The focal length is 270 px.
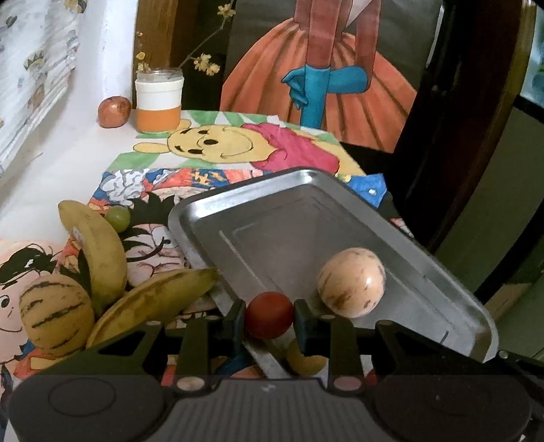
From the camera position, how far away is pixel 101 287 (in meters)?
0.148

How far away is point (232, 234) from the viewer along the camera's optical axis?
0.244 meters

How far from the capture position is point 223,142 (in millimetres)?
413

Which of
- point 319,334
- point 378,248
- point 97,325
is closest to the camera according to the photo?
point 319,334

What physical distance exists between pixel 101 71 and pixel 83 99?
89 mm

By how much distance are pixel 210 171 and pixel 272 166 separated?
9.4 centimetres

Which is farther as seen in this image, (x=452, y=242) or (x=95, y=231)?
(x=452, y=242)

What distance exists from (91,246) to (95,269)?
0.067 ft

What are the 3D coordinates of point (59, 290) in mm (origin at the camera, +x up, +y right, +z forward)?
(-36, -119, 111)

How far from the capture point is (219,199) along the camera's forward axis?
10.55 inches

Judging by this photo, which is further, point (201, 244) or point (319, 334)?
point (201, 244)

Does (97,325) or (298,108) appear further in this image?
(298,108)

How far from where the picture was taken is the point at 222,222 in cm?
25.4

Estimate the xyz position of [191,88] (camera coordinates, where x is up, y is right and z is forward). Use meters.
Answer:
(0.372, -0.221, 0.652)

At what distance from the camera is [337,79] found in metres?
0.679

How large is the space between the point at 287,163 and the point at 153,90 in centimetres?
24.6

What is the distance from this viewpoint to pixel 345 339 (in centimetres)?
8.0

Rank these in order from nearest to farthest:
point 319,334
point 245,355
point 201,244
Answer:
1. point 319,334
2. point 245,355
3. point 201,244

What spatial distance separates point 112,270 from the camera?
0.520 feet

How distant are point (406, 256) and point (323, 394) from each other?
234 millimetres

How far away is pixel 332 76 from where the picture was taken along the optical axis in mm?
674

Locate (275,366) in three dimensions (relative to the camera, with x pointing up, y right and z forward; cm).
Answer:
(-8.6, 0.2, 14.2)

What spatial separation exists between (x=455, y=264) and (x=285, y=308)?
0.803m
